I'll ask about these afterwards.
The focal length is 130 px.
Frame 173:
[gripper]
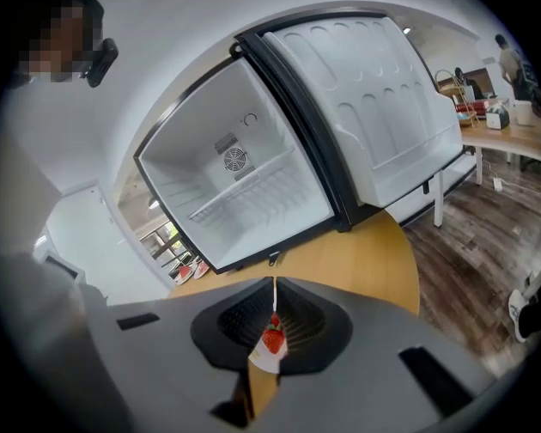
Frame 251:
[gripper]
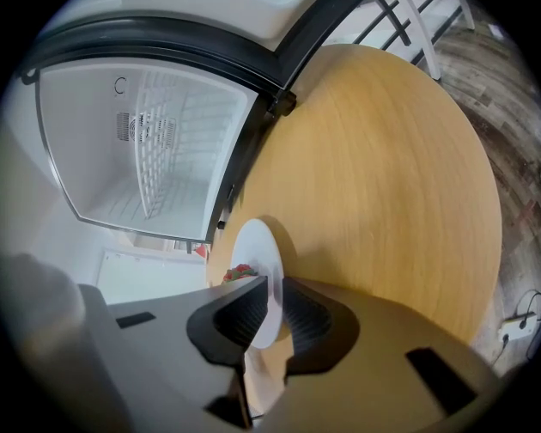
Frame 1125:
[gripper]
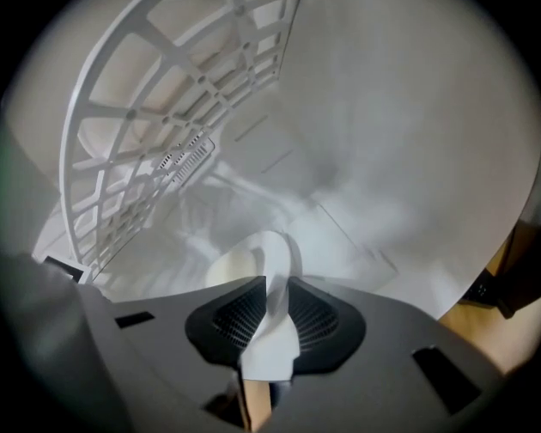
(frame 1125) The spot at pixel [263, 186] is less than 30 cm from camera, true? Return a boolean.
True
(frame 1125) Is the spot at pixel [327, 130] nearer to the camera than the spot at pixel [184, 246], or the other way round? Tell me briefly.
Going with the spot at pixel [327, 130].
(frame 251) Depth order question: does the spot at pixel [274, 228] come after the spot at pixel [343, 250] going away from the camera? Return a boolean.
True
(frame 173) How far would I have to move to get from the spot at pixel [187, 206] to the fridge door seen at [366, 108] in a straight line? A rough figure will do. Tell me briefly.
That's roughly 50 cm.
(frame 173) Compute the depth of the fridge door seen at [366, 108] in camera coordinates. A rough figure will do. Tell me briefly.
It's about 15 cm away.
